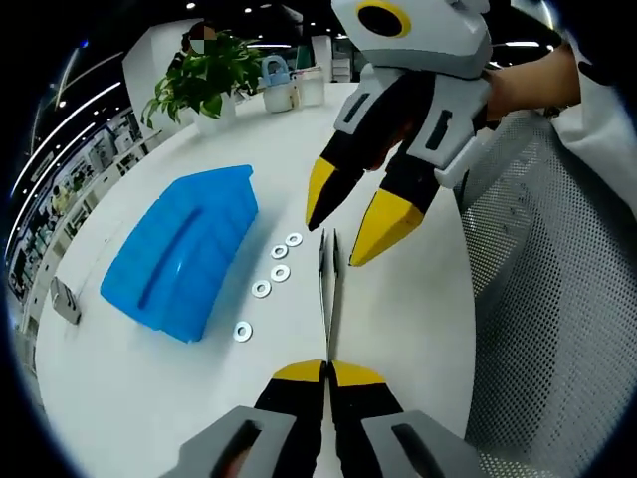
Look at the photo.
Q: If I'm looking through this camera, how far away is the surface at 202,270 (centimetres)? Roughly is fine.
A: 13 centimetres
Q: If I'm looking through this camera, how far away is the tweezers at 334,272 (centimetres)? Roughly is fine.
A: 16 centimetres
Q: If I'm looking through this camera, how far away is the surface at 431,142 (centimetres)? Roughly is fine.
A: 8 centimetres
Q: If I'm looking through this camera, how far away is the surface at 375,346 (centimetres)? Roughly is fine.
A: 13 centimetres
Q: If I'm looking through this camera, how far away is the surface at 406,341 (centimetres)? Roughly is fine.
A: 13 centimetres
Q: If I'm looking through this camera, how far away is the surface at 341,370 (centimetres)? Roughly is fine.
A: 9 centimetres
